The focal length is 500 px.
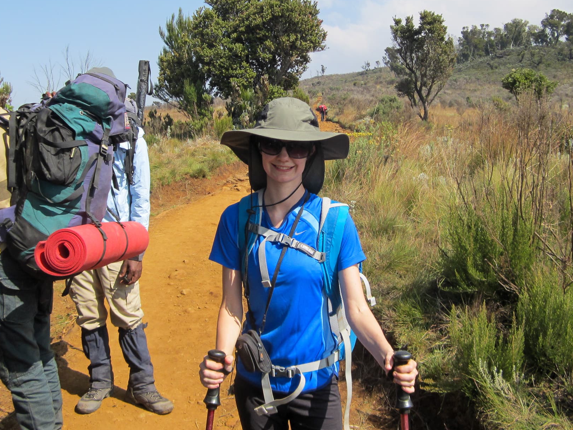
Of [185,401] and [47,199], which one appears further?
[185,401]

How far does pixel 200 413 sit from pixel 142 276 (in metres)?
2.58

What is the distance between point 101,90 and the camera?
2509mm

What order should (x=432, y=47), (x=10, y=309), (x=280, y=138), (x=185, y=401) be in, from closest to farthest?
(x=280, y=138)
(x=10, y=309)
(x=185, y=401)
(x=432, y=47)

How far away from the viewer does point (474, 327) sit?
317 centimetres

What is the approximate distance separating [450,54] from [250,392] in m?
23.5

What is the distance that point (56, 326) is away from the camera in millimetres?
4582

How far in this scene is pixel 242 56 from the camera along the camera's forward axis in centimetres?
1907

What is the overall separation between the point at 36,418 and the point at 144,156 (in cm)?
167

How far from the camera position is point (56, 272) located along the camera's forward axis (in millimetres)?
2183

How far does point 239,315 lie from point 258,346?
200mm

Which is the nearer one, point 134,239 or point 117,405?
point 134,239

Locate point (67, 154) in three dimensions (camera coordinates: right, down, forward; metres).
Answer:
(-1.04, -0.29, 2.34)

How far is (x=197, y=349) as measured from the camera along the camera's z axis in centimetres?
431

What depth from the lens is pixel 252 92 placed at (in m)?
17.5

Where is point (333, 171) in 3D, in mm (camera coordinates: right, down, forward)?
(728, -673, 7890)

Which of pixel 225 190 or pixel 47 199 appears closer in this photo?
pixel 47 199

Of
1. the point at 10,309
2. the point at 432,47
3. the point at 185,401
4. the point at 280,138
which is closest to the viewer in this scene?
the point at 280,138

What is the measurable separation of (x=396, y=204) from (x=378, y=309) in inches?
87.1

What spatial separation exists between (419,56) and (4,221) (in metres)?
23.4

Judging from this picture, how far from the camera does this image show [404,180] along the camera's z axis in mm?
6809

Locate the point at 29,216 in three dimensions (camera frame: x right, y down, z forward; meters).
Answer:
(-1.21, 0.01, 2.31)

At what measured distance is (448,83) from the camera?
139ft
